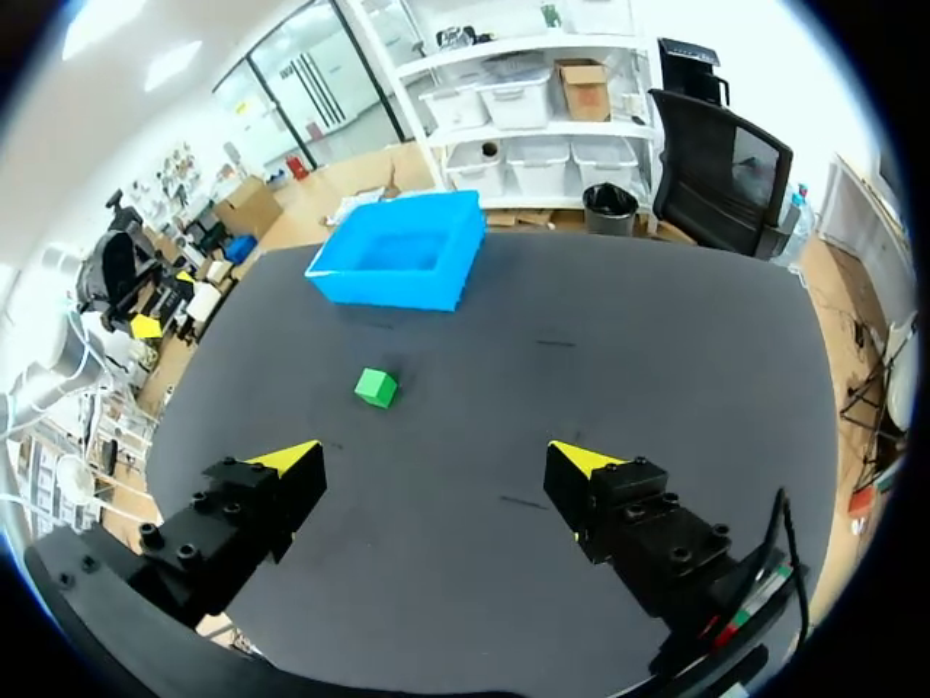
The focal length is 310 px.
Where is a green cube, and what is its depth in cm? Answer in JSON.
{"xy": [375, 387], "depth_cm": 30.7}
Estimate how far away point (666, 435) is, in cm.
21.2
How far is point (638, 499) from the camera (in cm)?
6.4
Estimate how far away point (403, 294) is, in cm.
36.8
